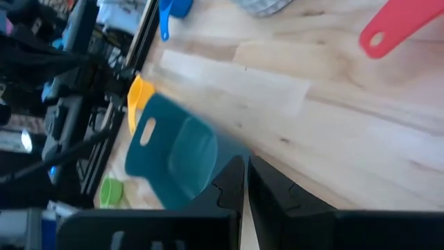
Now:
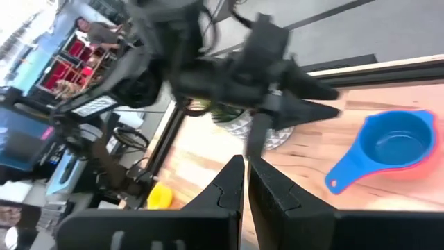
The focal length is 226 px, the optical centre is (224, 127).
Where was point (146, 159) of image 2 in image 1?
[129, 55]
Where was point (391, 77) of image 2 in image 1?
out of view
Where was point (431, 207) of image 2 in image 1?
out of view
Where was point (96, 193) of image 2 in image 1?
[85, 96]
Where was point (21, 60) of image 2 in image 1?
out of view
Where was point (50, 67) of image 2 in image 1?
out of view
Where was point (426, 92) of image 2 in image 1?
out of view
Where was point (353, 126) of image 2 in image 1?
out of view
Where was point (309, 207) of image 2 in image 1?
on the gripper
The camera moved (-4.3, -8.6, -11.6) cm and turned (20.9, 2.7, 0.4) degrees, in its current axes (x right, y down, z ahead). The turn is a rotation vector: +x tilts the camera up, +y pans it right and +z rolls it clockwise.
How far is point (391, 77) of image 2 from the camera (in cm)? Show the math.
Match in image 1: out of view, so can't triangulate
Estimated depth ≈ 36.3 cm
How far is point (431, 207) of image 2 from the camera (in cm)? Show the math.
Match in image 1: out of view, so can't triangulate
Estimated depth ≈ 26.9 cm
